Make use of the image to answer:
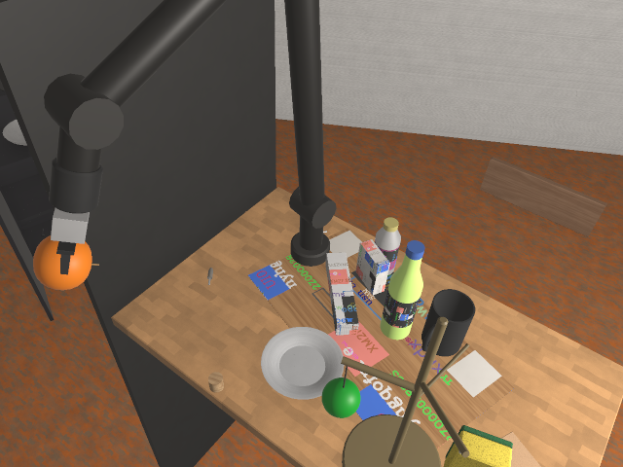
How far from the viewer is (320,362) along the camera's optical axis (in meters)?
0.977

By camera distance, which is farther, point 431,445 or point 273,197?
point 273,197

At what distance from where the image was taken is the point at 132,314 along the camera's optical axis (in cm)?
104.2

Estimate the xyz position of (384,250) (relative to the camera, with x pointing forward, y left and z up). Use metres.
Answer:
(1.086, -0.152, -0.035)

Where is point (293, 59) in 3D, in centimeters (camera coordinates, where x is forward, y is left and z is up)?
(81.1, 2.8, 26.9)

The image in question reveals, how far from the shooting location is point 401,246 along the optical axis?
2.533 meters

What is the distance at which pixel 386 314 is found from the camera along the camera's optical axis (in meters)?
0.992

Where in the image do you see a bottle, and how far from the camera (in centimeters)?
[388,241], 107.2 centimeters

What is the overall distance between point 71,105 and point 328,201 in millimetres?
549

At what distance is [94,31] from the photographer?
0.749 metres

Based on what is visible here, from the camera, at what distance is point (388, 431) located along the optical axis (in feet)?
2.877

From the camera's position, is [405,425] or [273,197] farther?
[273,197]

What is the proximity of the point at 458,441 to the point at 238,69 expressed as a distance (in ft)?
2.578

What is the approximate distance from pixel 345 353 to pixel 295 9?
60.9 centimetres

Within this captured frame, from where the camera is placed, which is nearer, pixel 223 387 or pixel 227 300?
pixel 223 387

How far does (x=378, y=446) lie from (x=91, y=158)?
62.0cm

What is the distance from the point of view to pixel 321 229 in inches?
43.61

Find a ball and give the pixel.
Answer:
(341,398)

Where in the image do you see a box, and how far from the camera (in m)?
(342,294), 1.052 m

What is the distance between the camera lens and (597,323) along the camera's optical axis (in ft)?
7.388
